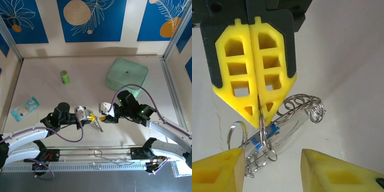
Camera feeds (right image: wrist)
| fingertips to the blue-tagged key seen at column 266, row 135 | 1 in |
